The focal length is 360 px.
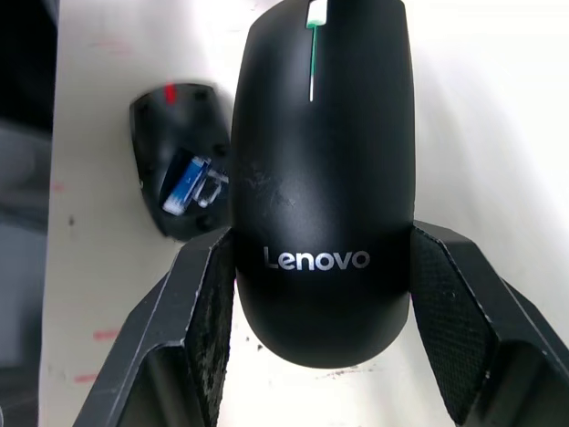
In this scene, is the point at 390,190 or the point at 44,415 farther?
the point at 44,415

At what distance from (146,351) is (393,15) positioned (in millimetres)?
106

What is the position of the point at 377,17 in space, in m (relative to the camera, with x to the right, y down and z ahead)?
(0.026, -0.054, 0.098)

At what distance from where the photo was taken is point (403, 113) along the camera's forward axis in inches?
3.80

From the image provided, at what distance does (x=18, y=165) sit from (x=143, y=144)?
25.6cm

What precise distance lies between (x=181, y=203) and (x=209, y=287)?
13.1 cm

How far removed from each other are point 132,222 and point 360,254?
0.164 meters

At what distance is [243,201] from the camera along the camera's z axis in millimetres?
95

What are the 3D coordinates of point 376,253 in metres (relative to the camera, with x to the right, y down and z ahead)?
(0.022, 0.010, 0.087)

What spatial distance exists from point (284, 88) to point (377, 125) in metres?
0.026

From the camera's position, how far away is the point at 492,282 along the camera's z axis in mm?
64

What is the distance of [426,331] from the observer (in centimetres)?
8.2

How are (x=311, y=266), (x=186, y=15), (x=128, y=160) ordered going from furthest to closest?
(x=186, y=15)
(x=128, y=160)
(x=311, y=266)

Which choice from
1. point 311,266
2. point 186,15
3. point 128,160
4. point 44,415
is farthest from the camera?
point 186,15

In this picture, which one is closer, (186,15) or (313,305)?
(313,305)

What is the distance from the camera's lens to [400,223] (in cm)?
9.1

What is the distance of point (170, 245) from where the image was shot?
20.6cm

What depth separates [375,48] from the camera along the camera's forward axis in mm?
95

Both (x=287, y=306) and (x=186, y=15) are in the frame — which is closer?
(x=287, y=306)

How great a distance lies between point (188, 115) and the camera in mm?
202

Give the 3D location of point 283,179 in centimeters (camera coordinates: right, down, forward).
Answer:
(0.0, -0.9, 9.0)

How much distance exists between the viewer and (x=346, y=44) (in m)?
0.093

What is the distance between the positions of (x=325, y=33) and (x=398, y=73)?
0.91 inches
